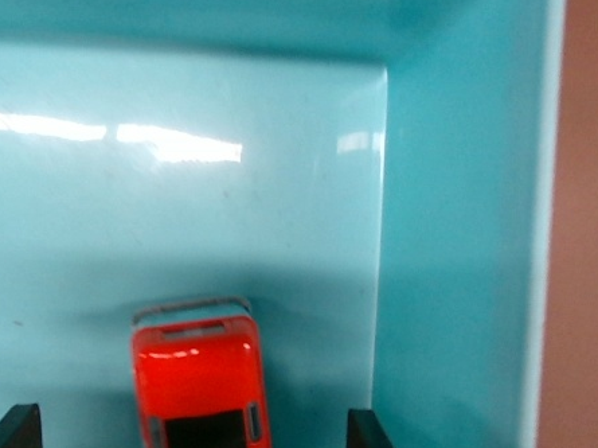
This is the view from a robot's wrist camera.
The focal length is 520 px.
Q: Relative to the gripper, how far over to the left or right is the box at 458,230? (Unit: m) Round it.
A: right by 0.09
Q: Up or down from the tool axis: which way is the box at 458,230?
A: up
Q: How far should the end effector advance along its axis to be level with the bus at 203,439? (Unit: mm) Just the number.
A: 16
